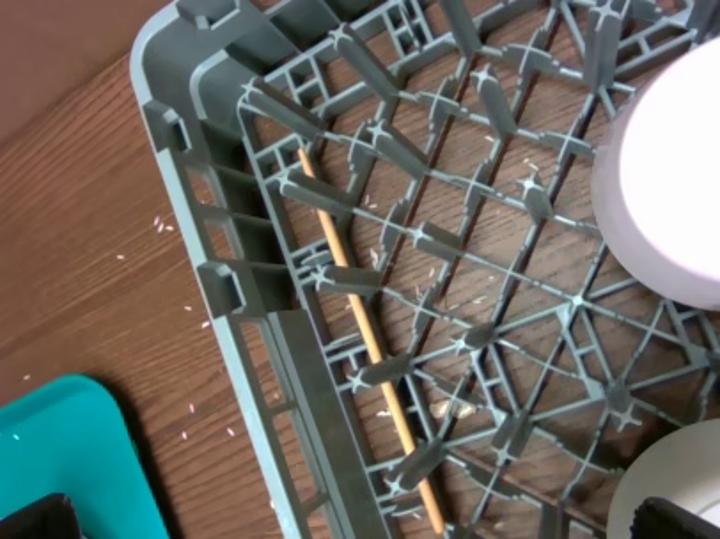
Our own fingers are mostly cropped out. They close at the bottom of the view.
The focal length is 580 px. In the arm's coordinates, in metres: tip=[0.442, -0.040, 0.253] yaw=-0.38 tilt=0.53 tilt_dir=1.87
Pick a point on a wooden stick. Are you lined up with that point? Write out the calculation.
Wooden stick: at (399, 422)
Going straight down, the gripper lands at: (505, 372)
Error right in the image ≈ -0.057 m
Error up in the image ≈ -0.030 m
Image right, in the arm's axes = (cos(yaw), sin(yaw)) = (cos(-0.38), sin(-0.38)) = (0.929, -0.371)
Image up, in the arm's axes = (-sin(yaw), cos(yaw)) = (0.371, 0.929)
Move = error right × image right + error up × image up = -0.057 × (0.929, -0.371) + (-0.030) × (0.371, 0.929) = (-0.064, -0.007) m
New position = tip + move = (0.442, -0.040) + (-0.064, -0.007) = (0.378, -0.047) m
Distance to move = √((-0.064)² + (-0.007)²) = 0.064 m
Lined up (within 0.02 m)? 0.064 ≥ 0.02, so no
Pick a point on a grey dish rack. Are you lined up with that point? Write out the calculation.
Grey dish rack: at (229, 61)
Going straight down, the gripper lands at: (505, 372)
Error right in the image ≈ -0.159 m
Error up in the image ≈ 0.182 m
Image right, in the arm's axes = (cos(yaw), sin(yaw)) = (cos(-0.38), sin(-0.38)) = (0.929, -0.371)
Image up, in the arm's axes = (-sin(yaw), cos(yaw)) = (0.371, 0.929)
Move = error right × image right + error up × image up = -0.159 × (0.929, -0.371) + 0.182 × (0.371, 0.929) = (-0.080, 0.228) m
New position = tip + move = (0.442, -0.040) + (-0.080, 0.228) = (0.362, 0.188) m
Distance to move = √((-0.080)² + 0.228²) = 0.242 m
Lined up (within 0.02 m)? 0.242 ≥ 0.02, so no
